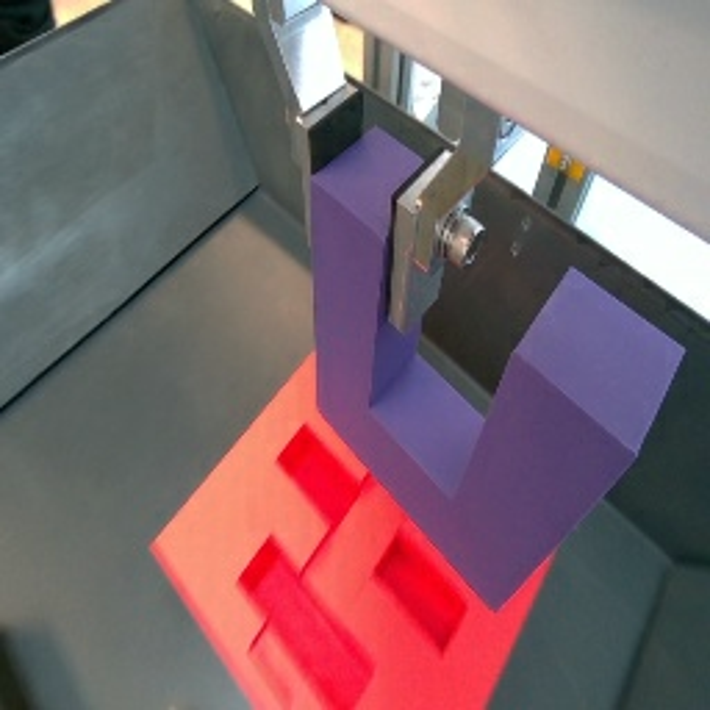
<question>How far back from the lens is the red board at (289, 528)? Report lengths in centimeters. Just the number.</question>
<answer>32.8</answer>
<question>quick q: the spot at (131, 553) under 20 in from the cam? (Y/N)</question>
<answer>Y</answer>
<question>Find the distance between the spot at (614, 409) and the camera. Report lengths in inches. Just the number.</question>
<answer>3.9</answer>
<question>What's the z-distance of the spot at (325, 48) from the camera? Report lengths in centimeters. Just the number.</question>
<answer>12.7</answer>
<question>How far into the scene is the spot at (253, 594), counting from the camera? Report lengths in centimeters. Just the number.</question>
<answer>34.7</answer>
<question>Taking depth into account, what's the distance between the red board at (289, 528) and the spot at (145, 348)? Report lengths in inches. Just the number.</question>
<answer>9.5</answer>
